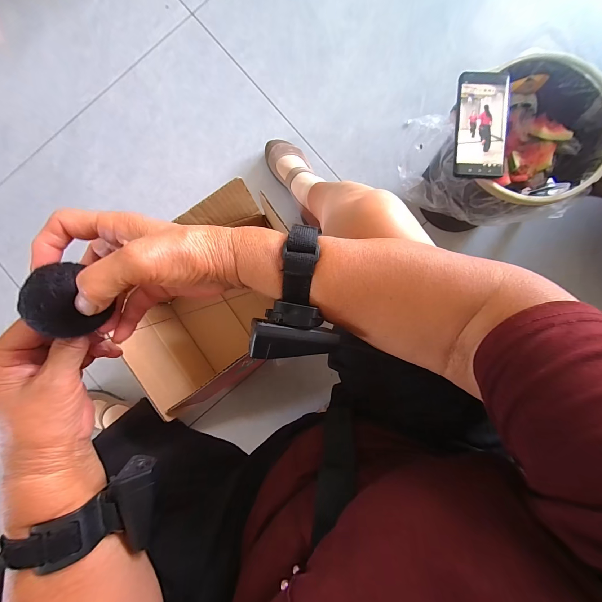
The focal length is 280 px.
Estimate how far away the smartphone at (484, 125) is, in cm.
43.0
